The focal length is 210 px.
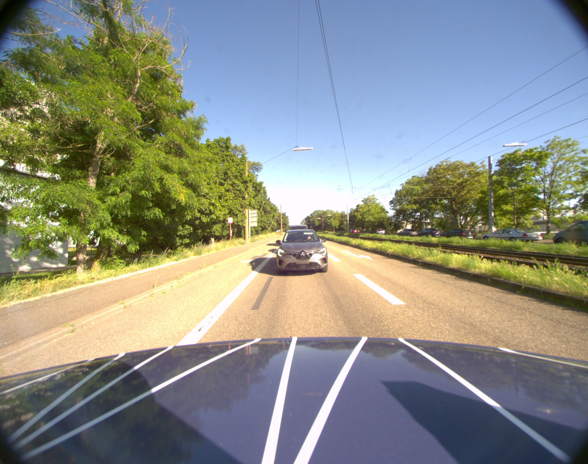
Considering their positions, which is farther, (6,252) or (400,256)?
(6,252)

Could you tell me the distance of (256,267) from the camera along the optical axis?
32.0ft

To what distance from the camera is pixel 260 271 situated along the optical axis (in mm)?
8758

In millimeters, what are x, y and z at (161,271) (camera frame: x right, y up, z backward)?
(-5794, -1614, -8922)

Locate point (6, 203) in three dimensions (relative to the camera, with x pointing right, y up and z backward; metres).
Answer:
(-10.06, 1.09, -7.20)

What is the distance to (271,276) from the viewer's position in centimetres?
768

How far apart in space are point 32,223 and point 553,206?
4448cm

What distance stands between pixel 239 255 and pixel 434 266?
11.1 metres

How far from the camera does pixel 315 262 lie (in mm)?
6682

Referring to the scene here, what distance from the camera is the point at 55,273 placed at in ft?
50.9

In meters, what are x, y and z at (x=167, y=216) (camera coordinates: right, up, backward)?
(-6.90, 0.98, -11.13)

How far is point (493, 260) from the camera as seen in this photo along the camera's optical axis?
30.4 ft

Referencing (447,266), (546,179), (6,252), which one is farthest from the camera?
(546,179)

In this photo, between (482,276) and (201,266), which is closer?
(482,276)

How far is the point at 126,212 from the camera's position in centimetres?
804

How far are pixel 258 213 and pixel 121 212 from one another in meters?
28.6

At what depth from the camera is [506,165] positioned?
26.2 metres

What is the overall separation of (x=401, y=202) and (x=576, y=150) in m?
24.1

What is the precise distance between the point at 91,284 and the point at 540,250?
20585mm

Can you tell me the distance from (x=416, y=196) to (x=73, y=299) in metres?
49.9

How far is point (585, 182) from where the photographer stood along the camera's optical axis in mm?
22397

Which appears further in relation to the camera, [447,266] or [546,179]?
[546,179]

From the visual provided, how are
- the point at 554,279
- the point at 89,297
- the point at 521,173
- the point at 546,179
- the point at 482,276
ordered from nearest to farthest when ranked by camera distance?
the point at 554,279, the point at 89,297, the point at 482,276, the point at 521,173, the point at 546,179
